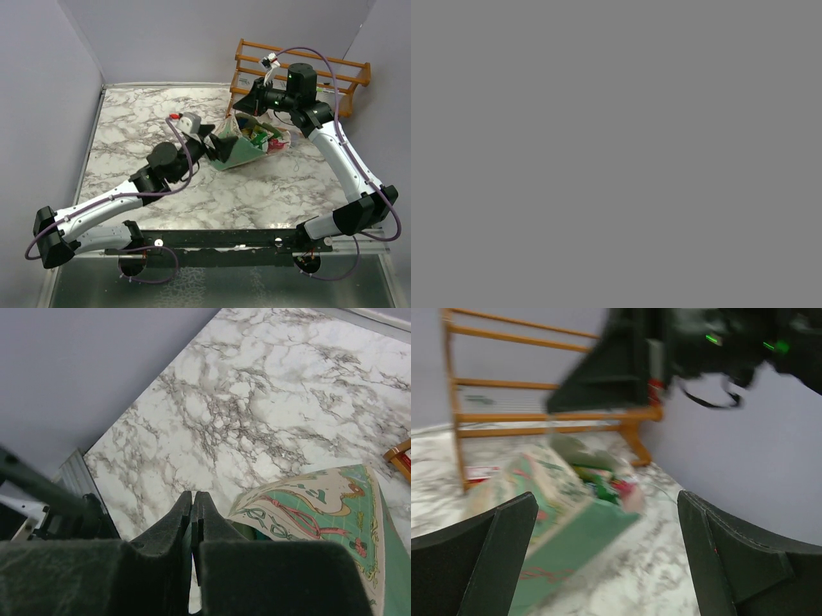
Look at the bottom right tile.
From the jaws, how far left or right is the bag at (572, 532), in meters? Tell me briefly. 0.044 m left, approximately.
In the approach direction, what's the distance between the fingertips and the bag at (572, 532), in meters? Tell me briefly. 0.039 m ahead.
